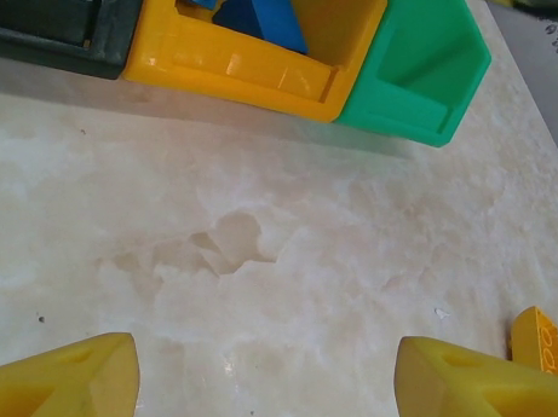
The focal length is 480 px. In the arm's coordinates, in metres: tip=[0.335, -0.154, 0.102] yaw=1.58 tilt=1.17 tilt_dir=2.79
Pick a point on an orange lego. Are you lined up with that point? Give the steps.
Orange lego: at (538, 336)
Going straight down, the gripper lands at: (89, 408)
Offset right in the picture ≈ 0.285 m
Offset up in the picture ≈ 0.067 m
Picture right, in the arm's axes = (cos(yaw), sin(yaw)) = (cos(1.58), sin(1.58)) = (-0.009, 1.000)
Picture up, in the arm's axes = (-sin(yaw), cos(yaw)) = (-1.000, -0.009)
Move = offset right * picture right + offset up * picture up = 0.285 * (-0.009, 1.000) + 0.067 * (-1.000, -0.009) = (-0.070, 0.284) m
Goal = tip + move = (0.335, -0.154) + (-0.070, 0.284) = (0.265, 0.130) m
Length of the move = sqrt((-0.070)^2 + 0.284^2) = 0.292 m
Lined up (within 0.02 m)? 0.292 >= 0.02, so no
